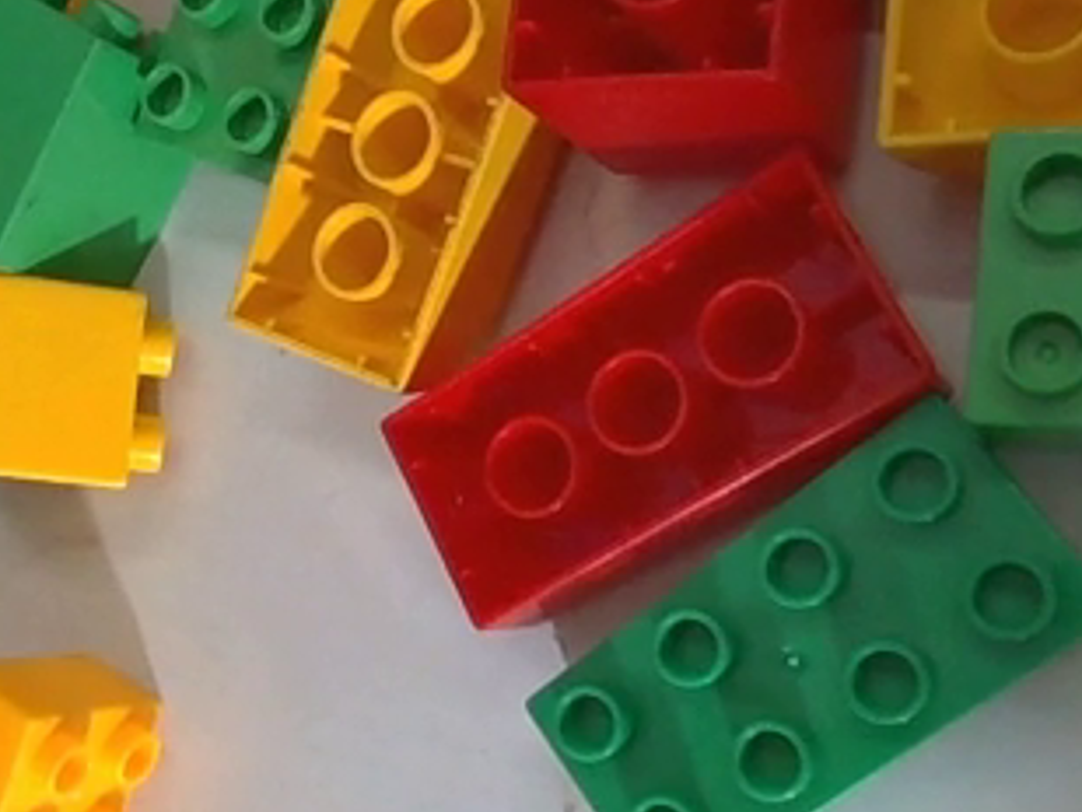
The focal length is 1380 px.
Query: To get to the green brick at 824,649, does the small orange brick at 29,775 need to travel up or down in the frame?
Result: Up
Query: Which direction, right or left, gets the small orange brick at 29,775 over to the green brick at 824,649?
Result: Right
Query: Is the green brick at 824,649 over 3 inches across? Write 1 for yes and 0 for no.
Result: 0
